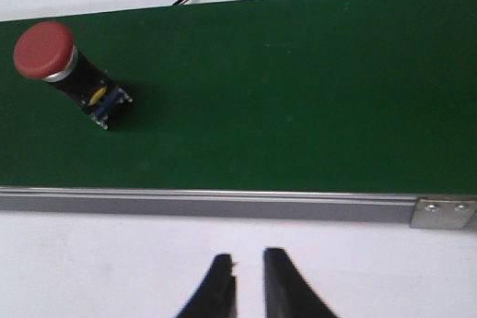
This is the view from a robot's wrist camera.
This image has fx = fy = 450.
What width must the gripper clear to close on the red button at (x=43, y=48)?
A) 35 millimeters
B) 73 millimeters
A)
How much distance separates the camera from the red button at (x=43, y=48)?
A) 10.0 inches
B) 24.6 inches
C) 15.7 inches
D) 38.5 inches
A)
